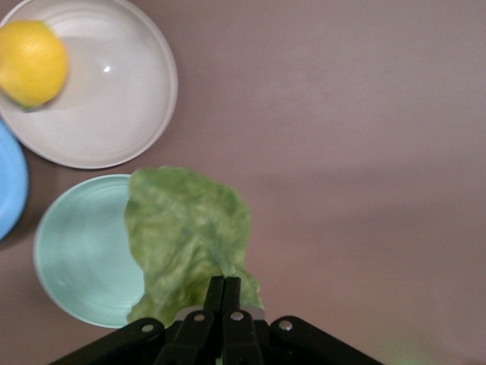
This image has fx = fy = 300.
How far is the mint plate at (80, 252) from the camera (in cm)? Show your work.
Actual span ≈ 17.2 cm
Opposite edges: (77, 184), (95, 325)
Span in pixels = √((95 - 77)² + (325 - 184)²) = 142 px
Distance = focal length × actual span / span in pixels = 300 × 17.2 / 142 = 36.3 cm
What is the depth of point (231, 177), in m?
0.387
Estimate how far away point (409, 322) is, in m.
0.455
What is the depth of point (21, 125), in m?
0.323
